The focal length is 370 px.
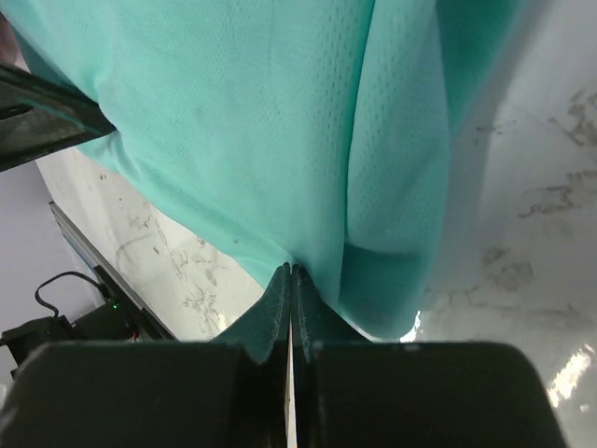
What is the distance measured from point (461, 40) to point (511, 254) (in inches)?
2.12

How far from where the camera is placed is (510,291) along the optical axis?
0.098m

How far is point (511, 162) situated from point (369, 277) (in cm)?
5.7

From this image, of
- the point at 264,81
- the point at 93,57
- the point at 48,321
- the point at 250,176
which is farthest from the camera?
the point at 48,321

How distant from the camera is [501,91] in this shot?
0.080m

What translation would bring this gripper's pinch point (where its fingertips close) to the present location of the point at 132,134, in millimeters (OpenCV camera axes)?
(-74, -62, 19)

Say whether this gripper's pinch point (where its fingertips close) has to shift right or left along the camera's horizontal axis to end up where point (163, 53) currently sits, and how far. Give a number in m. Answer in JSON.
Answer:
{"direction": "left", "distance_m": 0.046}

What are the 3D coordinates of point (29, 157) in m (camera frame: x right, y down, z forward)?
(-0.139, -0.035, 0.188)

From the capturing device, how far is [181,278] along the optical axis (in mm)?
300

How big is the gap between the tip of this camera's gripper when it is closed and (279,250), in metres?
0.012

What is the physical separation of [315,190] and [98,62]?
12.6cm

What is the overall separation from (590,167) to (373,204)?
0.158ft

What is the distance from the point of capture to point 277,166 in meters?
0.123

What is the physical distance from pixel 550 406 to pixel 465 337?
0.307ft

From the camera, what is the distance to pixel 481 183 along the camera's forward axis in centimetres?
9.2

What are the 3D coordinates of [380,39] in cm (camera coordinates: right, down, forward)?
(1.8, -3.9, 7.7)

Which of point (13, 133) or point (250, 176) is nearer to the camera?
point (250, 176)

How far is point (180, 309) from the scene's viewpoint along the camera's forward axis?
1.129 feet

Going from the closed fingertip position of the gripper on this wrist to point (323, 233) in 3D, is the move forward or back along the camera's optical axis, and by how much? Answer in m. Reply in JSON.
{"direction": "back", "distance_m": 0.032}

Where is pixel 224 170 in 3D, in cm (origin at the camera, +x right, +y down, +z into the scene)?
(-2.8, -2.1, 14.3)

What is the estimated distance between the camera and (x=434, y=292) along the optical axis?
0.117 meters

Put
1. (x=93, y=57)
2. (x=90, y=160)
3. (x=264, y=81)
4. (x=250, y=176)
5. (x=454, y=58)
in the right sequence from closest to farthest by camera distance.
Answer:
(x=454, y=58) < (x=264, y=81) < (x=250, y=176) < (x=93, y=57) < (x=90, y=160)

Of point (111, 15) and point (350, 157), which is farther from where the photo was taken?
point (111, 15)

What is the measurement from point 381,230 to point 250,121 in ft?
0.185

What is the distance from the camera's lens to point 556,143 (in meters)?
0.077

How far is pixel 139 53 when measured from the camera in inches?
5.46

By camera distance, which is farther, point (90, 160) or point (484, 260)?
point (90, 160)
